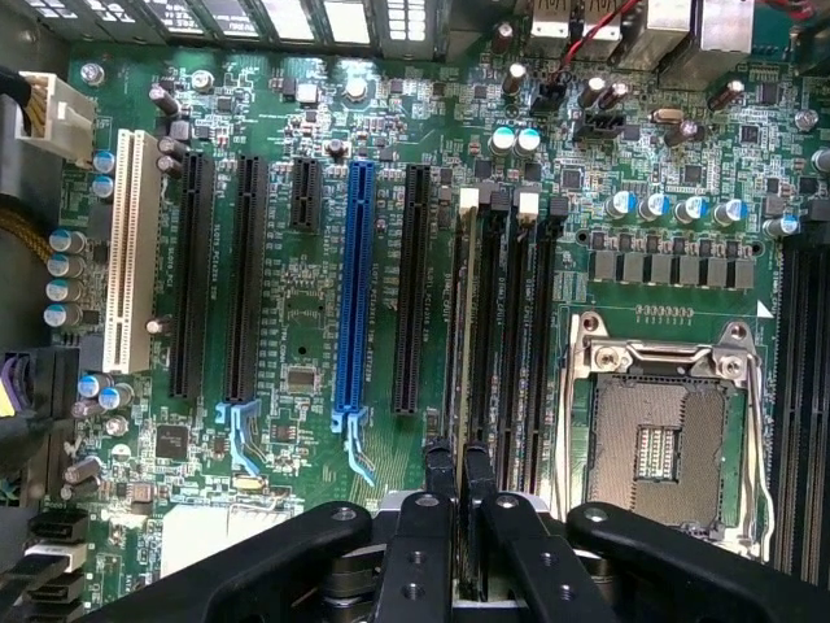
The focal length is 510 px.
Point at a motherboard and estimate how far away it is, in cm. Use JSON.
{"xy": [393, 256], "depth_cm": 19.1}
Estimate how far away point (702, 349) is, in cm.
18.8
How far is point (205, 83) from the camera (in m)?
0.190
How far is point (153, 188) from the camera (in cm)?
18.4
